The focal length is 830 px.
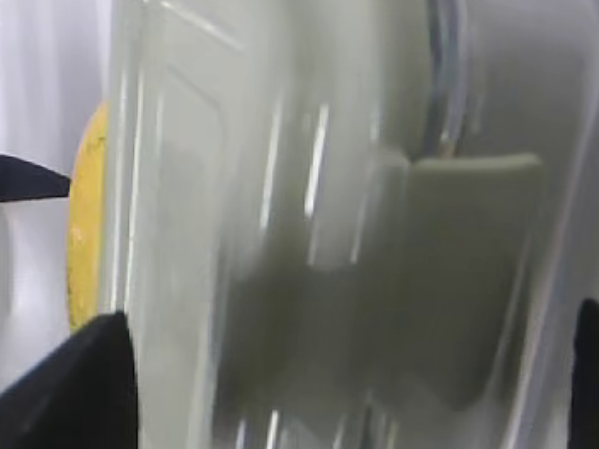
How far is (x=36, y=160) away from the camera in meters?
0.58

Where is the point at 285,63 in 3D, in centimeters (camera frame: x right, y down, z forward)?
(-0.2, -1.9, 10.1)

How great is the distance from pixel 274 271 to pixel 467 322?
1.02 inches

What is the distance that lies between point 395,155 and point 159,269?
0.07m

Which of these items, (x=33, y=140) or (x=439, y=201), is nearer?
(x=439, y=201)

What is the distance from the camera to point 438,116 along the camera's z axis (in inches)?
3.72

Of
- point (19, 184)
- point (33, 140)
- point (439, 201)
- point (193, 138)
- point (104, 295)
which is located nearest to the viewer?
point (439, 201)

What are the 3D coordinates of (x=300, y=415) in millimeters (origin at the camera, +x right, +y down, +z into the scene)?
(0, 25, 111)

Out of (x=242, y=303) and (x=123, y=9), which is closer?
(x=242, y=303)

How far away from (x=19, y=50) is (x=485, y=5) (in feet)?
1.89

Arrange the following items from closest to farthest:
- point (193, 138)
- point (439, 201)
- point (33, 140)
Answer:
point (439, 201) → point (193, 138) → point (33, 140)

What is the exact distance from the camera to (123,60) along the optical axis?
0.532 feet

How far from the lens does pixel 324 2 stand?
95 millimetres

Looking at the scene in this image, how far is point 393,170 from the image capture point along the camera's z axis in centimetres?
9.5

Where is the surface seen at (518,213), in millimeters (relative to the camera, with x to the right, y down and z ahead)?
(28, -1, 105)

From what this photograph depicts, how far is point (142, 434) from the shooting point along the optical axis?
6.67 inches

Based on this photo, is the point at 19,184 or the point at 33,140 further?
the point at 33,140

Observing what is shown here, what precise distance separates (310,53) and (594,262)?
0.07 metres

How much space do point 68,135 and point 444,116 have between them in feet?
1.39

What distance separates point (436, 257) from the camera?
0.333ft

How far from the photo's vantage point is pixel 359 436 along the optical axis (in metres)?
0.11

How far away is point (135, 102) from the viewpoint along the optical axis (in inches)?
6.24

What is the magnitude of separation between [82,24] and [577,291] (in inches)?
14.33
